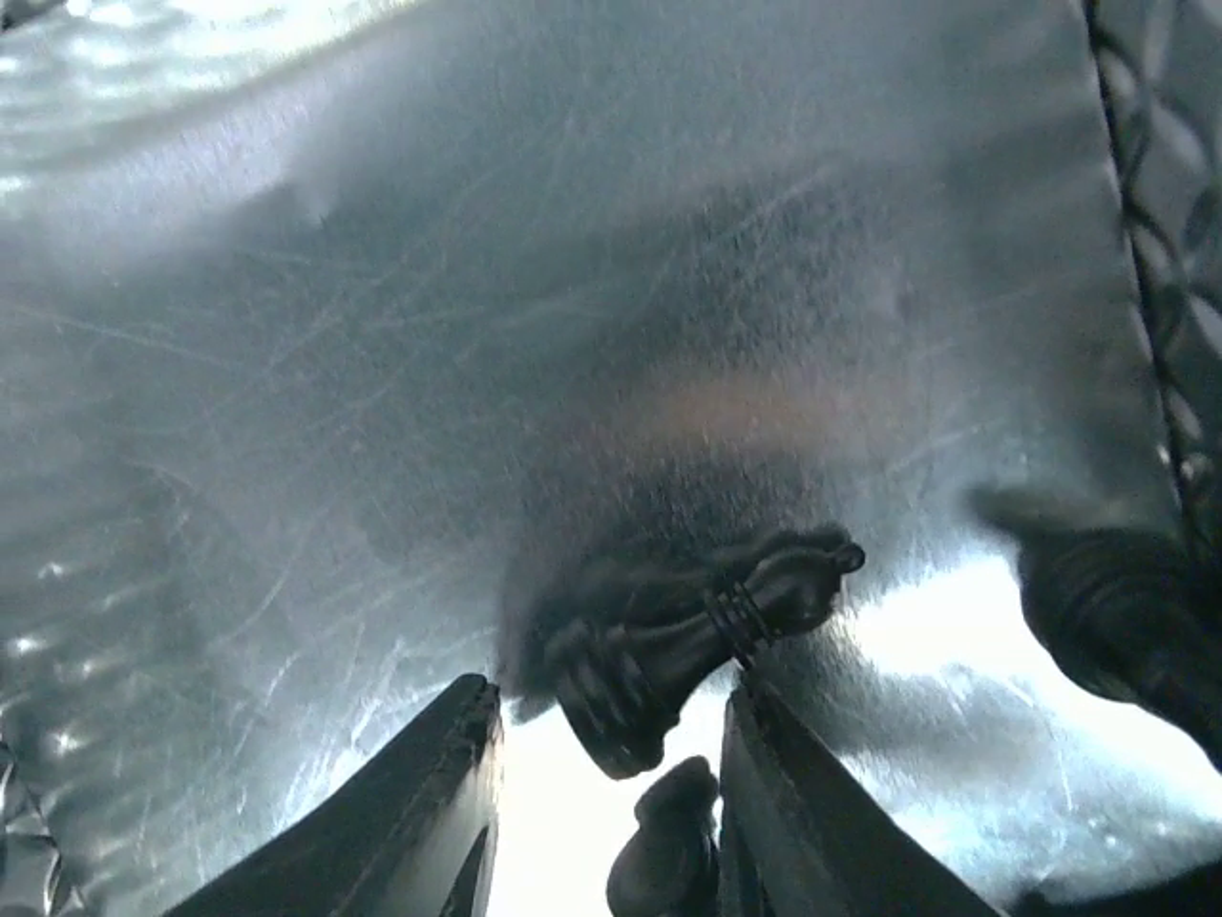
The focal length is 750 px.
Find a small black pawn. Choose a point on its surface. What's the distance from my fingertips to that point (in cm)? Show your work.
Where the fingertips would meet: at (621, 709), depth ≈ 9.6 cm
Small black pawn: at (625, 673), depth ≈ 9.2 cm
Ahead = object depth - fingertip depth = 9.2 - 9.6 = -0.4 cm
Right of the fingertips ≈ 0.0 cm
Down from the fingertips ≈ -0.6 cm
Distance = √(ahead² + right² + down²) = √((-0.4)² + 0.0² + (-0.6)²) = 0.7 cm
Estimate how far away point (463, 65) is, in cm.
8.6
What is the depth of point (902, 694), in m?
0.092
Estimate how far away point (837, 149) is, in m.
0.080
